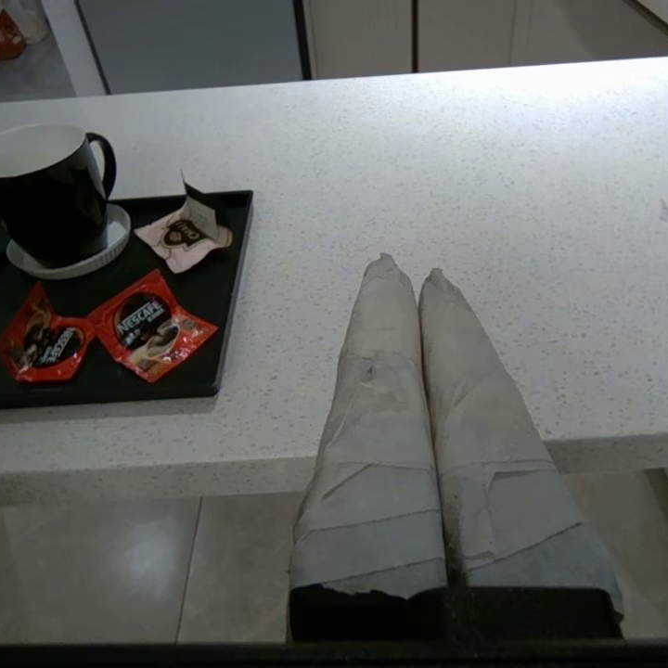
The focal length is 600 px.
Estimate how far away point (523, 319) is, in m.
0.41
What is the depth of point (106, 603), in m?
1.13
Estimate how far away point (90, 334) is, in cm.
41.4
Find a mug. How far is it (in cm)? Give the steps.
Location: (42, 184)
Opposite edges: (22, 126), (87, 255)
Size in the image = √((87 - 22)² + (255 - 126)²) = 144 px
Actual size ≈ 10.4 cm
Depth = focal length × actual size / size in the image = 600 × 10.4 / 144 = 43.3 cm
